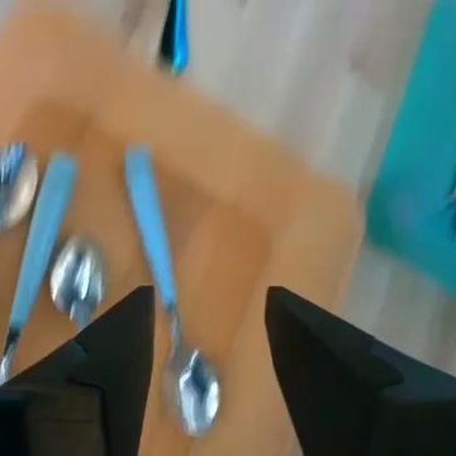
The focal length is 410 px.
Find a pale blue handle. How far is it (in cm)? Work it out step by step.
Location: (143, 195)
Opposite edges: (133, 147), (169, 308)
Span in the image = sqrt((169 - 133)**2 + (308 - 147)**2) = 165 px
Physical span ~ 9.3 cm
Depth = focal length * physical span / span in the image = 410 * 9.3 / 165 = 23.1 cm
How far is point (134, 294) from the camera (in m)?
0.099
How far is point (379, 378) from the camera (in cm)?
6.0
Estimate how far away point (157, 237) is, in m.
0.228
